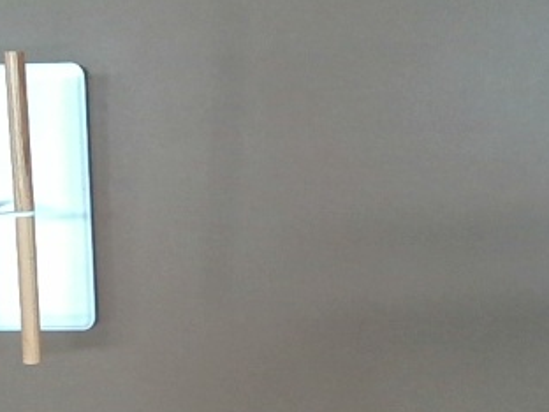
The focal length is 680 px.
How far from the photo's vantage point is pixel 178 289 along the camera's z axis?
61.7 cm

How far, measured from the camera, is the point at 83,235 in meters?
0.604

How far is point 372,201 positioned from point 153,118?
208 mm

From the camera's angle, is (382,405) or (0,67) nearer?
(0,67)

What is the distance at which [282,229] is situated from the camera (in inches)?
24.32

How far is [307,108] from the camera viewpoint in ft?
2.004

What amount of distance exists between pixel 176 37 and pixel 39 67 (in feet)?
0.403

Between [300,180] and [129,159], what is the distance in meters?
0.153

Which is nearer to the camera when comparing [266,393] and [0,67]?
[0,67]

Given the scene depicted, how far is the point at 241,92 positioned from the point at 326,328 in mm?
226

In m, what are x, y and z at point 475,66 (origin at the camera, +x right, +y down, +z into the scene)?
(0.173, -0.120, 0.614)

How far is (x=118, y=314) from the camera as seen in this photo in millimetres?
616

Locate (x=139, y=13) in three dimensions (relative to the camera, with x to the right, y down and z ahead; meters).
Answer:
(-0.118, -0.167, 0.598)

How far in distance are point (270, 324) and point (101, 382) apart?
16.8cm

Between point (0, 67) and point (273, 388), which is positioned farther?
point (273, 388)

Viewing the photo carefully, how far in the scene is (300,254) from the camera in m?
0.620

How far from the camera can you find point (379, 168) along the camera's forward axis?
618 mm

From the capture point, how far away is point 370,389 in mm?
632

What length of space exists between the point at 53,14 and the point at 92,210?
0.174m

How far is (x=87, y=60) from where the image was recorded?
1.966ft

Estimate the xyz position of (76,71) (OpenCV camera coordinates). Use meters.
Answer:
(-0.174, -0.117, 0.593)
